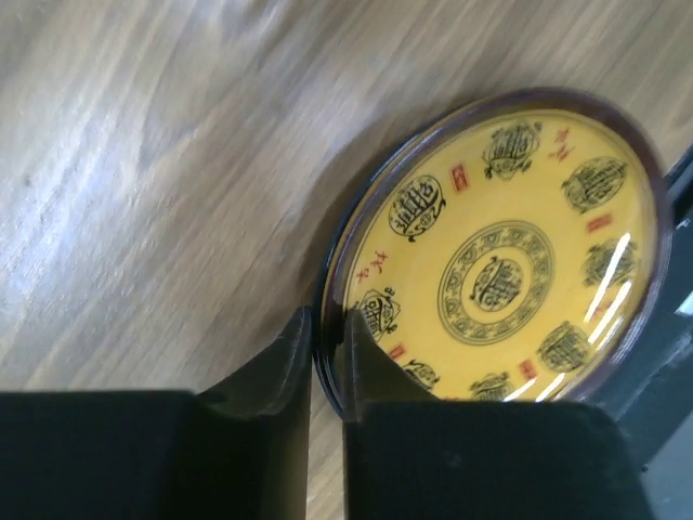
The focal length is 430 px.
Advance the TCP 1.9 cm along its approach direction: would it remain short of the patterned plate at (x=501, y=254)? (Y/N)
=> Y
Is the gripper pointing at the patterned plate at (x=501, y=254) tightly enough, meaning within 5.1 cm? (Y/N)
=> N
